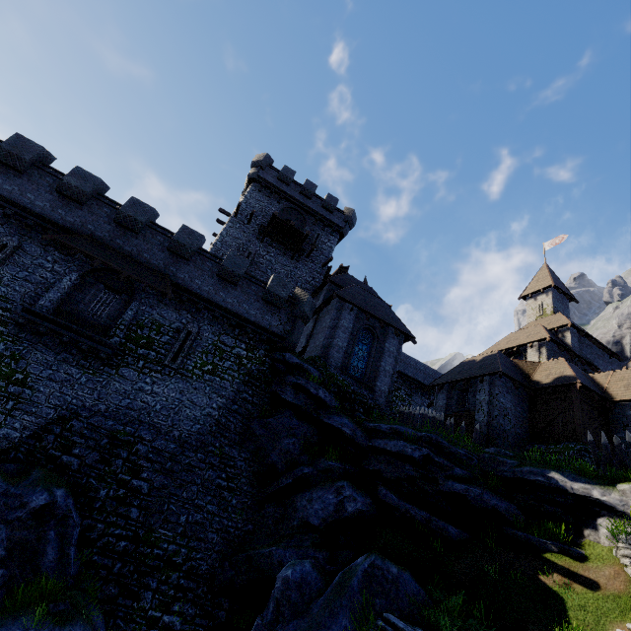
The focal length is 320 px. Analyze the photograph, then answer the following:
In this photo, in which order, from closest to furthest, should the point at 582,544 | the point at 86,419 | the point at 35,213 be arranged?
the point at 582,544
the point at 86,419
the point at 35,213

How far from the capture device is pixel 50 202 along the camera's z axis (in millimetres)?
16328

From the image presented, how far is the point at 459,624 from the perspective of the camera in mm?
9508

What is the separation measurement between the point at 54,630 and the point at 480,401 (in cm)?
2324

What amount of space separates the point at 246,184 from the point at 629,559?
110 feet

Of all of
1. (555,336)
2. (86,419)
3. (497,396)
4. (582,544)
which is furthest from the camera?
(555,336)

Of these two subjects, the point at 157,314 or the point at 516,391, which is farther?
the point at 516,391

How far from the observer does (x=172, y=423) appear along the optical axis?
15562 millimetres

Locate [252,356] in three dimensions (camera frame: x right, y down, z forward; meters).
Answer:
(-3.65, 2.39, 18.41)

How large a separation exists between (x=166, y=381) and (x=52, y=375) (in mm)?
4684

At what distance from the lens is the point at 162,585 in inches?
494

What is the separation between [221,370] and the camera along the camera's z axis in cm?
1741

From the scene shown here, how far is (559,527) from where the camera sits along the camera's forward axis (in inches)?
485

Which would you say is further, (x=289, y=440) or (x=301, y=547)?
(x=289, y=440)

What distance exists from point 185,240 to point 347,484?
15.4m

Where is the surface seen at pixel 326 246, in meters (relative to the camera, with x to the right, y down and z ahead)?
(1.11, -6.72, 30.95)

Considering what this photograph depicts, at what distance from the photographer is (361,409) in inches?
763

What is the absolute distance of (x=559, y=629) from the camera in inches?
374

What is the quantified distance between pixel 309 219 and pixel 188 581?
1094 inches

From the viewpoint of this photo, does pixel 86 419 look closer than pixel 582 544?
No

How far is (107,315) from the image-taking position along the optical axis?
16328 mm

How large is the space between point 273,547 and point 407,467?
264 inches

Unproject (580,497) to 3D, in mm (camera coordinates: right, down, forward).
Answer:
(10331, 7099, 12312)
